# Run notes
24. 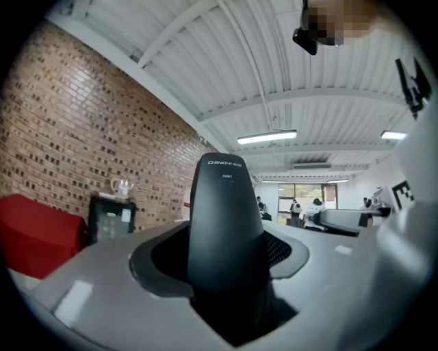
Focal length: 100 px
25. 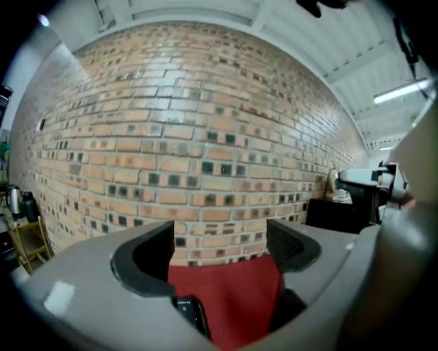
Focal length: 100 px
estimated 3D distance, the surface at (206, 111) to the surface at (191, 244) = 56.5 centimeters
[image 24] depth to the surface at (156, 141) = 134.4 centimeters
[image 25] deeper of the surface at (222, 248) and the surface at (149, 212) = the surface at (222, 248)
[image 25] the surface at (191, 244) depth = 37.6 centimeters
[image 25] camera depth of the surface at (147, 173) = 33.9 centimeters
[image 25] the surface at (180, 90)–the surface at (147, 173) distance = 38.3 centimeters
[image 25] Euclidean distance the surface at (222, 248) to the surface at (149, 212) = 35.1 centimeters
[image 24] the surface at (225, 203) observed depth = 8.8 centimeters
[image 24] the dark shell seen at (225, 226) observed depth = 7.7 centimeters
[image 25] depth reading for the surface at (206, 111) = 39.9 centimeters
